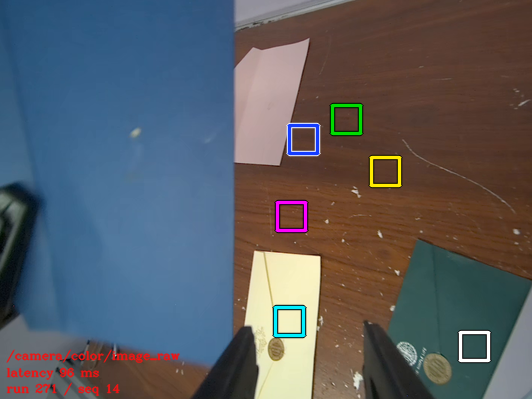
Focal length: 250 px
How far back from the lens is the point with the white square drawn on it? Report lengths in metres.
0.221 meters
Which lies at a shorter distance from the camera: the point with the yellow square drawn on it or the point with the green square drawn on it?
The point with the yellow square drawn on it
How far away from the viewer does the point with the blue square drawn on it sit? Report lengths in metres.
0.421 meters
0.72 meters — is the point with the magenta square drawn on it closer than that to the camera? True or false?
True
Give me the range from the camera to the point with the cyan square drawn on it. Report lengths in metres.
0.338 meters
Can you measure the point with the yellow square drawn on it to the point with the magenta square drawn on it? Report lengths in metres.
0.150 meters
